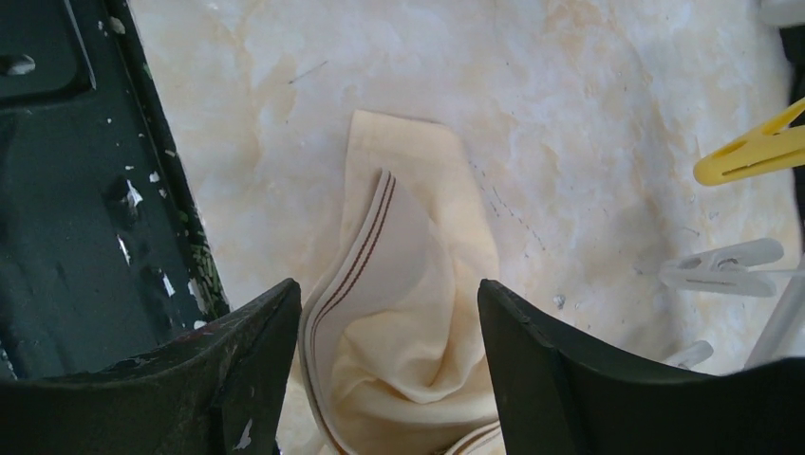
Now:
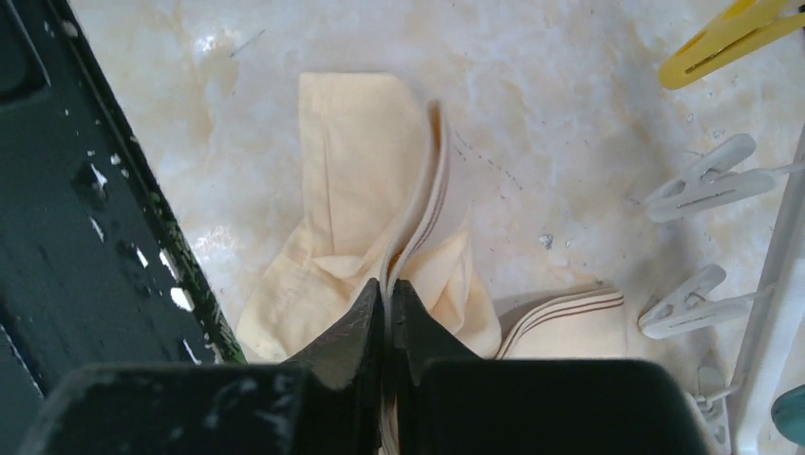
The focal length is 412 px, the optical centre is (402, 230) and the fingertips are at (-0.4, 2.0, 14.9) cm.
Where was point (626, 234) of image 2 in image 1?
[627, 300]
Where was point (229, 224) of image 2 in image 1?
[263, 258]
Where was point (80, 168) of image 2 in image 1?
[114, 181]
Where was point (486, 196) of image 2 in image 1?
[513, 254]
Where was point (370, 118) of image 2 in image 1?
[419, 165]
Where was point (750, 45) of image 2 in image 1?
[783, 163]
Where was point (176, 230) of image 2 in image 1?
[201, 255]
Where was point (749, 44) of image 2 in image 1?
[782, 162]
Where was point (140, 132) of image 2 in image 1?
[183, 149]
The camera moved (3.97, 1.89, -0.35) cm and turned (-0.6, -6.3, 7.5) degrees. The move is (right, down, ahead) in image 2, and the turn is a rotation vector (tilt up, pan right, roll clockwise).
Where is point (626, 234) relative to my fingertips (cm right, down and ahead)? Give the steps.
Same point in image 1: (627, 300)
Lens distortion: small
Without the rotation = (627, 300) rotated by (0.6, 6.3, -7.5) degrees = (697, 265)
Parallax in x = 697 - 626 = 71 px
Pixels from centre = 697 - 402 = 295 px
Depth = (focal length * move right - pixels from centre * move ahead) / parallax = (412 * 3.97 - 295 * (-0.35)) / 71 = (1635.64 - (-103.25)) / 71 = 1738.89 / 71 = 24.5 cm
Right of the camera = (x - centre x) * depth / focal length = (626 - 402) * 24.5 / 412 = 13.3 cm
Down from the camera = (y - centre y) * depth / focal length = (234 - 230) * 24.5 / 412 = 0.2 cm
From the fingertips = (right, down, depth) - fingertips = (13.3, 0.2, 24.5) - (-0.4, 2.0, 14.9) = (13.7, -1.8, 9.6) cm
Is that point where the fingertips would close? no
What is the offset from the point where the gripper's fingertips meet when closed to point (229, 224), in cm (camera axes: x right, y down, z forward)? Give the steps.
Same point in image 1: (263, 258)
Lens distortion: small
Without the rotation = (263, 258) rotated by (0.6, 6.3, -7.5) degrees = (316, 267)
Parallax in x = 316 - 229 = 87 px
Pixels from centre = 316 - 402 = -86 px
Depth = (focal length * move right - pixels from centre * move ahead) / parallax = (412 * 3.97 - (-86) * (-0.35)) / 87 = (1635.64 - 30.1) / 87 = 1605.54 / 87 = 18.5 cm
Right of the camera = (x - centre x) * depth / focal length = (229 - 402) * 18.5 / 412 = -7.8 cm
Down from the camera = (y - centre y) * depth / focal length = (224 - 230) * 18.5 / 412 = -0.3 cm
From the fingertips = (right, down, depth) - fingertips = (-7.8, -0.3, 18.5) - (-0.4, 2.0, 14.9) = (-7.4, -2.3, 3.6) cm
Is that point where the fingertips would close? no
